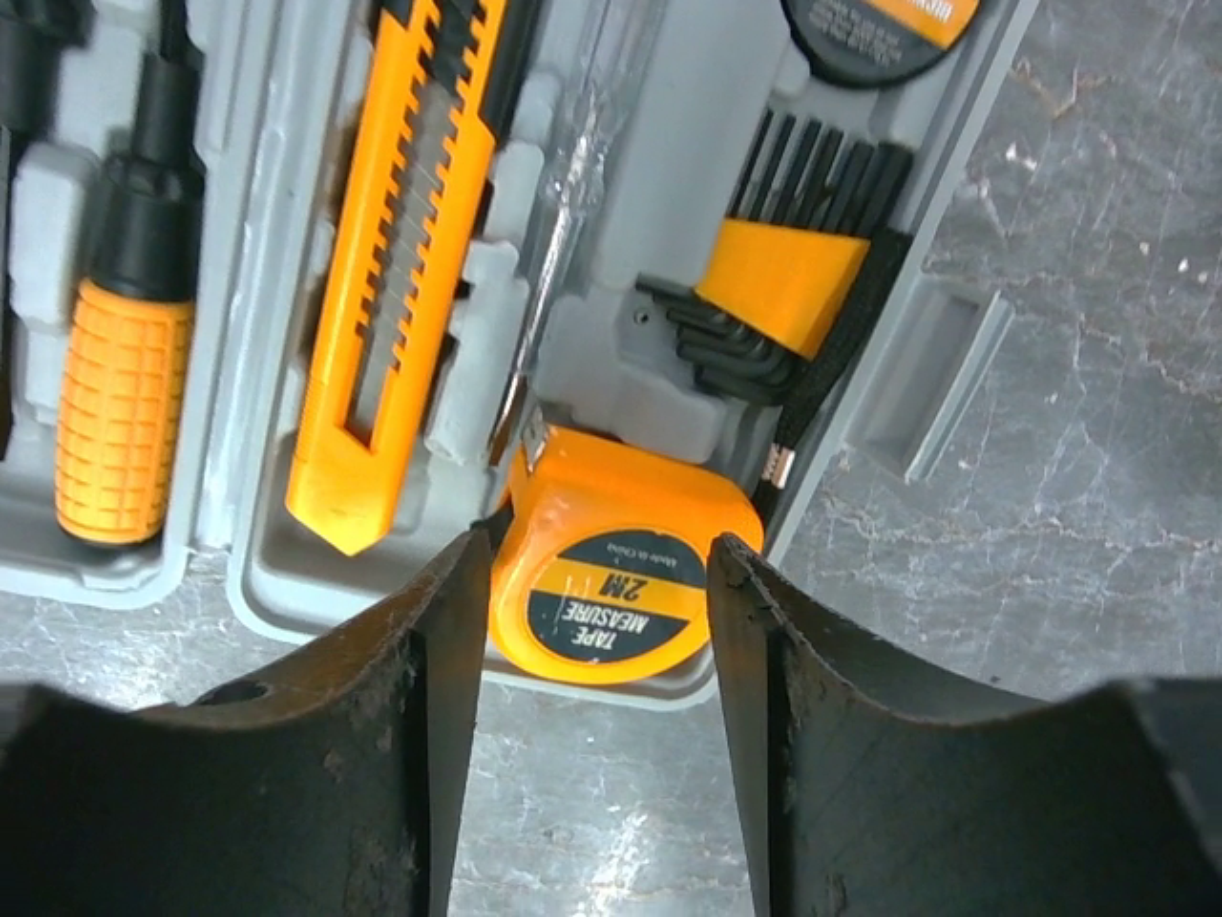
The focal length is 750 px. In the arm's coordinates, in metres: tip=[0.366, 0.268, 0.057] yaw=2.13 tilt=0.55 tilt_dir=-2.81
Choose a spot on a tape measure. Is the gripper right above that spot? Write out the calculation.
Tape measure: pixel (617, 524)
Spot straight below the gripper: (592, 534)
Gap right in the picture ≈ 0.006 m
Gap up in the picture ≈ 0.002 m
Picture right, in the arm's axes = (cos(yaw), sin(yaw)) = (cos(2.13), sin(2.13)) = (-0.531, 0.848)
Picture up, in the arm's axes = (-sin(yaw), cos(yaw)) = (-0.848, -0.531)
Move = gap right · picture right + gap up · picture up = 0.006 · (-0.531, 0.848) + 0.002 · (-0.848, -0.531) = (-0.005, 0.004) m
New position = tip + move = (0.366, 0.268) + (-0.005, 0.004) = (0.361, 0.272) m
Length of the move = √((-0.005)² + 0.004²) = 0.006 m
Lined up (within 0.02 m)? 0.006 < 0.02, so yes
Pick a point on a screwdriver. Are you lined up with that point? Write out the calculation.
Screwdriver: pixel (121, 402)
Spot straight below the gripper: (592, 534)
Gap right in the picture ≈ -0.090 m
Gap up in the picture ≈ 0.029 m
Picture right, in the arm's axes = (cos(yaw), sin(yaw)) = (cos(2.13), sin(2.13)) = (-0.531, 0.848)
Picture up, in the arm's axes = (-sin(yaw), cos(yaw)) = (-0.848, -0.531)
Move = gap right · picture right + gap up · picture up = -0.090 · (-0.531, 0.848) + 0.029 · (-0.848, -0.531) = (0.023, -0.092) m
New position = tip + move = (0.366, 0.268) + (0.023, -0.092) = (0.389, 0.176) m
Length of the move = √(0.023² + (-0.092)²) = 0.095 m
Lined up (within 0.02 m)? 0.095 ≥ 0.02, so no
